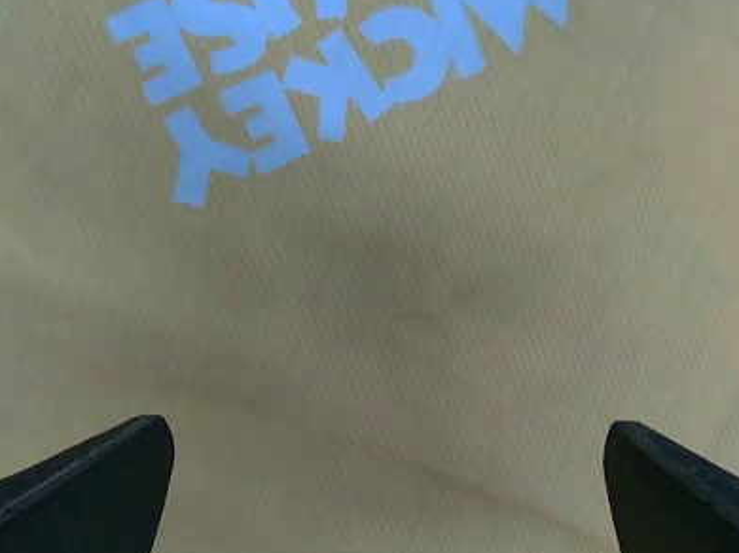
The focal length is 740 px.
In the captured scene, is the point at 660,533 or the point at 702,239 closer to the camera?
the point at 660,533

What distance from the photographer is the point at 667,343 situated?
0.232 meters

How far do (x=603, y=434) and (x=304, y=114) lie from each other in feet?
0.447

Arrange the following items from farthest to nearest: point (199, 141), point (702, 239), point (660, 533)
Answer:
point (702, 239) > point (199, 141) > point (660, 533)

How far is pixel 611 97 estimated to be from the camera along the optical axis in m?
0.220

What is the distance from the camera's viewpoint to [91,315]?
211 millimetres

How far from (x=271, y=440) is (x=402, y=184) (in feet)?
0.280

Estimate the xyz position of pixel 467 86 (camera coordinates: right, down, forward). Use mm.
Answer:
(28, -54, 214)

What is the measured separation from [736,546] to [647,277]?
0.154 metres

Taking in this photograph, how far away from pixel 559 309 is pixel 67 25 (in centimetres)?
15.8

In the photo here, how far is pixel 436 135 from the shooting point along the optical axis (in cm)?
21.5

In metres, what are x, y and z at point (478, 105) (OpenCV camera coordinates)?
(0.031, -0.049, 0.216)

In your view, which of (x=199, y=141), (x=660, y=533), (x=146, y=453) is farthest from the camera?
(x=199, y=141)

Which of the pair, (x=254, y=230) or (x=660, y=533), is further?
(x=254, y=230)

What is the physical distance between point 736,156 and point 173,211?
169 mm

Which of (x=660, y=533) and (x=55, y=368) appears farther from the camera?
(x=55, y=368)

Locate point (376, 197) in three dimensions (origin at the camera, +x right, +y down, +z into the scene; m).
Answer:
(0.002, -0.022, 0.216)

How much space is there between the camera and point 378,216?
21.6 centimetres

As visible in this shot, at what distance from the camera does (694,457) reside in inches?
4.46

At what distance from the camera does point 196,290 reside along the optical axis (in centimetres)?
21.4

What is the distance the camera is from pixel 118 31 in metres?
0.203

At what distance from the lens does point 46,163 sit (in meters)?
0.205

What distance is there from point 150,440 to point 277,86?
0.356ft
